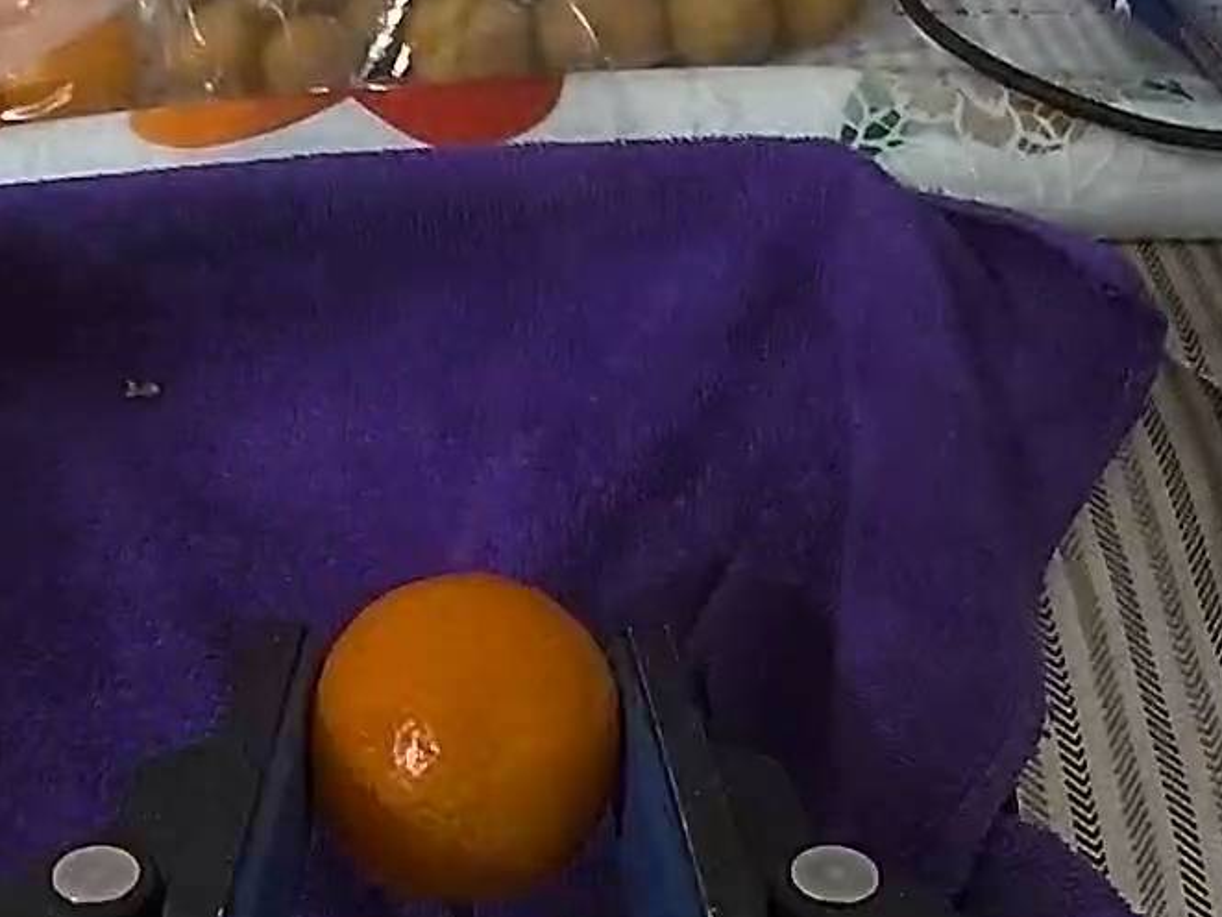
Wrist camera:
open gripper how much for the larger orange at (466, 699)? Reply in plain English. The larger orange at (466, 699) is approximately 2.8 centimeters in width.
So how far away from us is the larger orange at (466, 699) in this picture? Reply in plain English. The camera sees the larger orange at (466, 699) at a depth of 9.8 centimeters.
